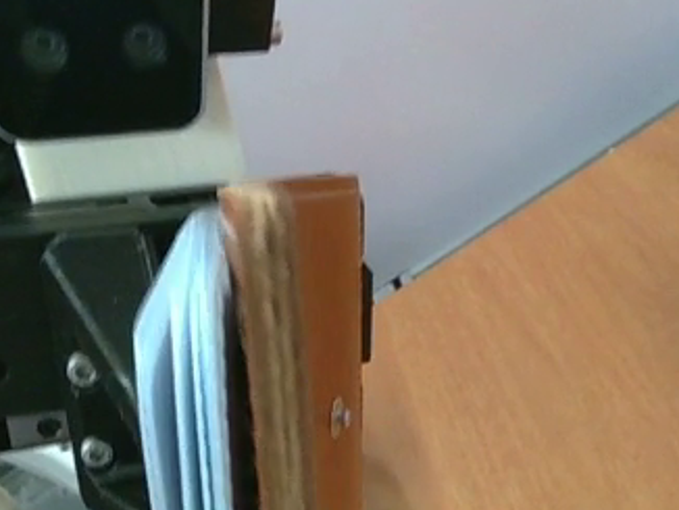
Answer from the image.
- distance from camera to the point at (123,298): 15.3cm
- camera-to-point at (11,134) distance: 16.3cm
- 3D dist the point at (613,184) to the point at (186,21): 51.7cm
